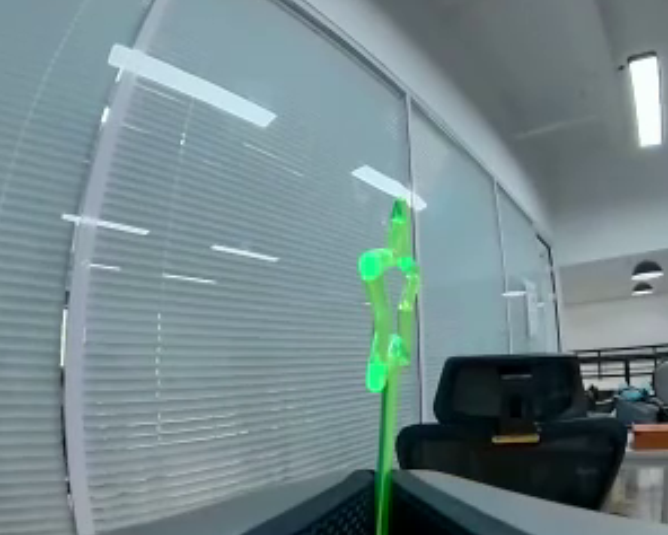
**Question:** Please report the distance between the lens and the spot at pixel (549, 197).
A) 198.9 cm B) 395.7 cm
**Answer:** B) 395.7 cm

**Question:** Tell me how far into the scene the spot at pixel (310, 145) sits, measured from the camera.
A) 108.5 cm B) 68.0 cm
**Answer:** A) 108.5 cm

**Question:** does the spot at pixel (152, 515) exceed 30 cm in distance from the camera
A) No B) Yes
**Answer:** B) Yes

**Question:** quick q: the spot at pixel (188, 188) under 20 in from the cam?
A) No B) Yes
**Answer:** A) No

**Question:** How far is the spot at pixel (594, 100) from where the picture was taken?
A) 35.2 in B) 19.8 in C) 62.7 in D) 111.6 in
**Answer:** D) 111.6 in

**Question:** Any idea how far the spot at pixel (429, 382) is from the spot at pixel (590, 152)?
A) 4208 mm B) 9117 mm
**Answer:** A) 4208 mm

